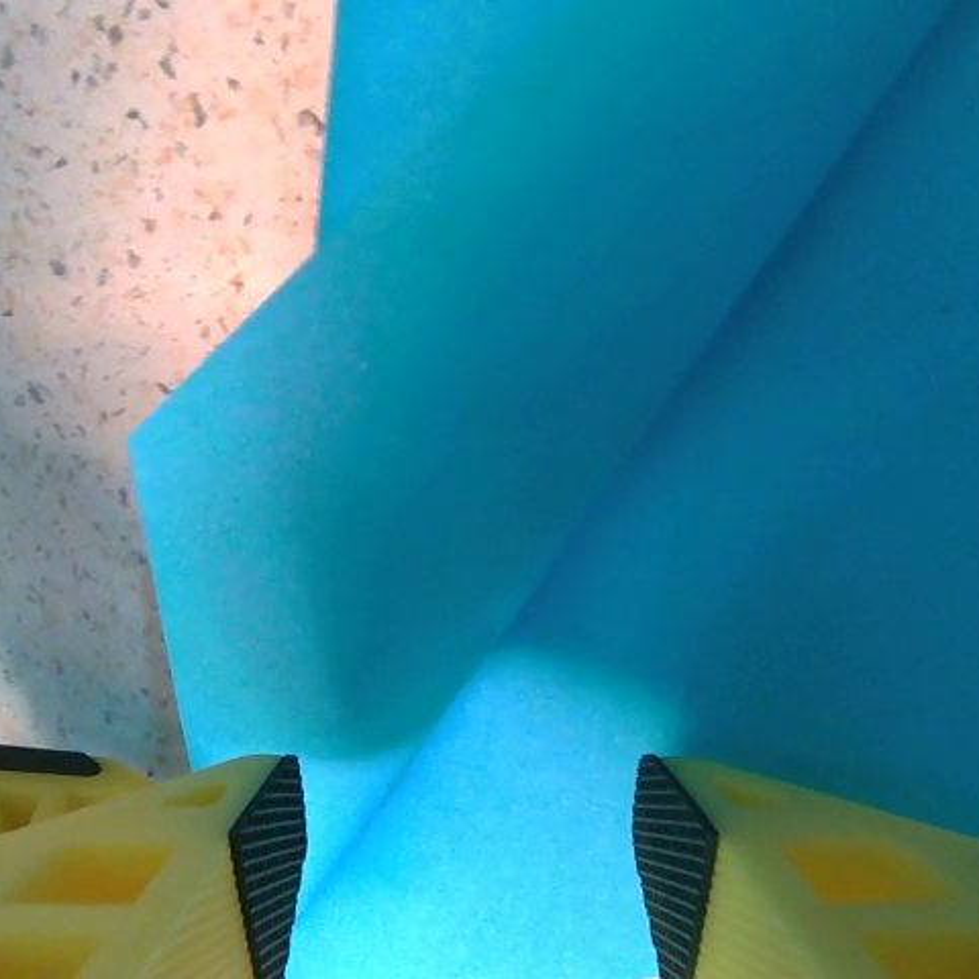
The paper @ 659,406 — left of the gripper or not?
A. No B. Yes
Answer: A.
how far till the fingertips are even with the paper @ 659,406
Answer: 1.6 centimetres
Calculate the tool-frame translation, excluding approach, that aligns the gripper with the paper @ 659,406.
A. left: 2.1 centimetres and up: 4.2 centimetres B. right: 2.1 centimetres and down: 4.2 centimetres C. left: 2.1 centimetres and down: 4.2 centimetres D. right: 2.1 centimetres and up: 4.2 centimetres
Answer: D.
